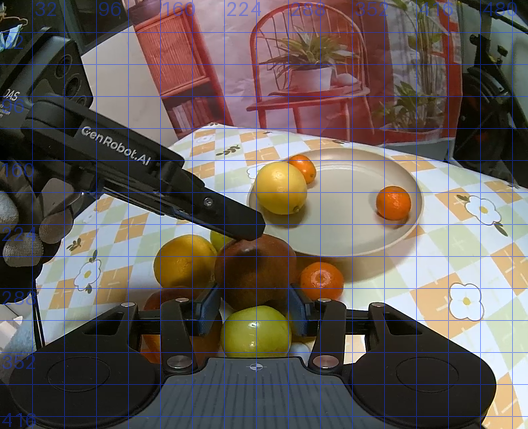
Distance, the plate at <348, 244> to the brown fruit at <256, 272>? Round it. 12 cm
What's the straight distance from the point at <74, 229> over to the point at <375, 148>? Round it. 58 cm
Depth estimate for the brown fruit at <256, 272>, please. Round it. 14 cm
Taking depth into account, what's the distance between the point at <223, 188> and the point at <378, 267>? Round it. 24 cm
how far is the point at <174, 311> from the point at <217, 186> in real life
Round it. 30 cm
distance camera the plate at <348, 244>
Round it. 23 cm
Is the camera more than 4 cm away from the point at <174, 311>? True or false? True
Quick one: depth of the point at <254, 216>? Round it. 14 cm
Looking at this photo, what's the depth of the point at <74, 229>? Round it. 39 cm
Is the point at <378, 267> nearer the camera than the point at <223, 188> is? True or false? True
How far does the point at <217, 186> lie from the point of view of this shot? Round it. 37 cm
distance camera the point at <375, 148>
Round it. 38 cm
